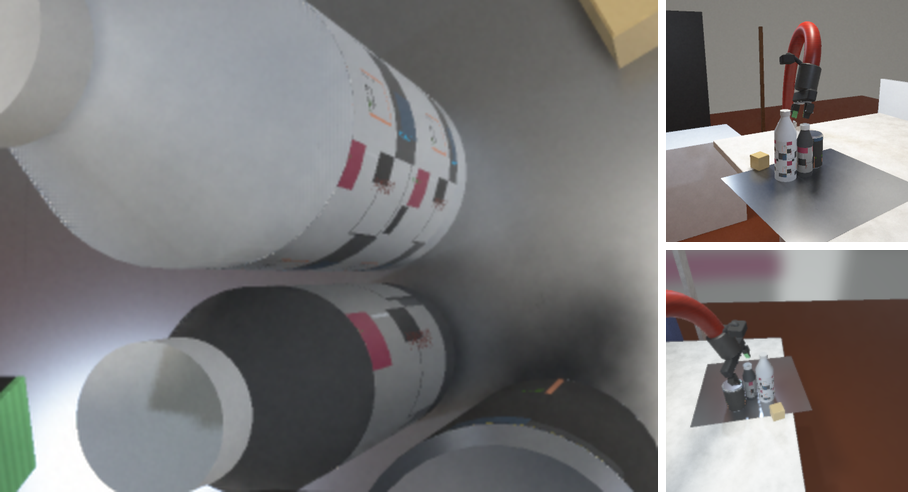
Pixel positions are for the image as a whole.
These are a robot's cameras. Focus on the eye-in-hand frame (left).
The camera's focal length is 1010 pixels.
estimated depth of the bottle at pixel [263, 389]: 20.4 centimetres.
depth at the can at pixel [535, 458]: 21.3 centimetres.
distance from camera to the point at [419, 170]: 27.1 centimetres.
further back: the point at [624, 298] or the point at [114, 110]: The point at [624, 298].
the point at [114, 489] depth value: 19.1 centimetres.
